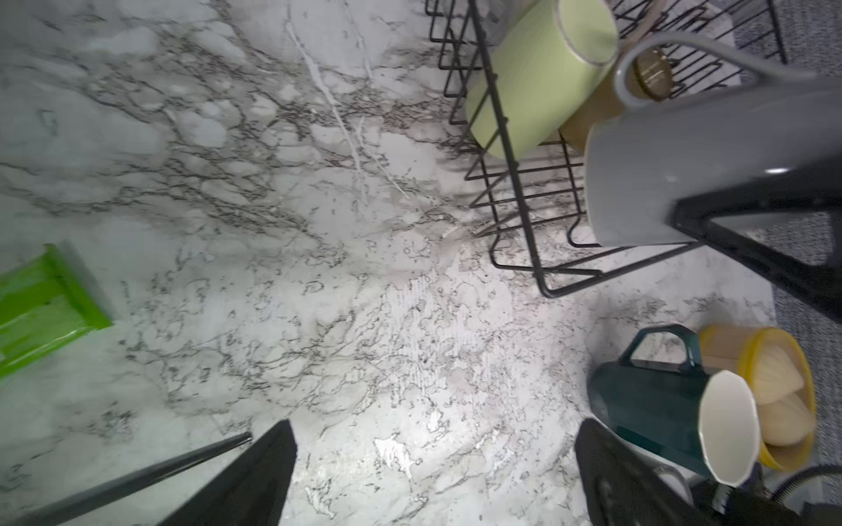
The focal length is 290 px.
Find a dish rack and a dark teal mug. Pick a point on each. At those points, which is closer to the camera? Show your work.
Dish rack: pixel (551, 198), depth ≈ 34.0 cm
Dark teal mug: pixel (682, 410), depth ≈ 23.7 cm
Comparison: 23.7 < 34.0
Answer: dark teal mug
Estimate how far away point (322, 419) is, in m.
0.23
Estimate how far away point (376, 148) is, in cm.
26.7
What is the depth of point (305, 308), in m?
0.23
